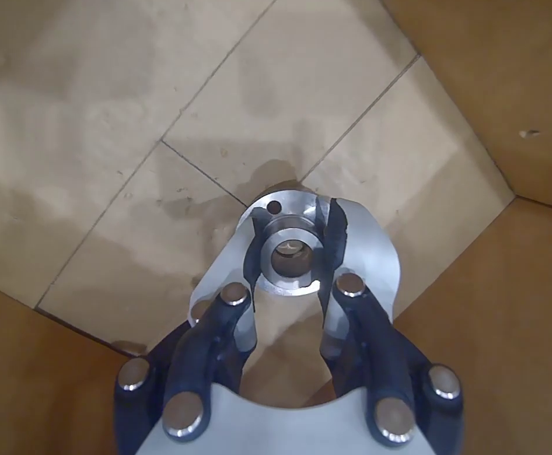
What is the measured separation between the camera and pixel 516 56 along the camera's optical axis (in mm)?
86

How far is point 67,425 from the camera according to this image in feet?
0.380

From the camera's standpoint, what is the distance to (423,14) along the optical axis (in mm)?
103

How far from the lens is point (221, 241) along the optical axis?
14.6cm

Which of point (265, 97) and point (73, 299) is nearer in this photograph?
point (265, 97)

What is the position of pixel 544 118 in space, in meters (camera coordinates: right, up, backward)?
(0.105, 0.043, -0.096)

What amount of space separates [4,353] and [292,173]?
0.149 metres

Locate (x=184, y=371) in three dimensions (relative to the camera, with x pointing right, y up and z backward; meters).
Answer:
(-0.022, -0.034, -0.067)

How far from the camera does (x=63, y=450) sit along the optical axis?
10.7 centimetres

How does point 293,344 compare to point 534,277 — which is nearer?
point 534,277

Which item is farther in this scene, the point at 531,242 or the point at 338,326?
the point at 531,242

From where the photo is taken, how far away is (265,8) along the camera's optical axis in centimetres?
11.2

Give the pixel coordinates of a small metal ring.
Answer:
[289, 261]

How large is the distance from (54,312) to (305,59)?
0.576 feet

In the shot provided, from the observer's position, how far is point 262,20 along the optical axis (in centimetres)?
11.4

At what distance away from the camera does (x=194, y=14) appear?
0.361 ft

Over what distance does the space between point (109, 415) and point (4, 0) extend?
0.180 meters

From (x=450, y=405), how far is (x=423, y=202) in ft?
0.380
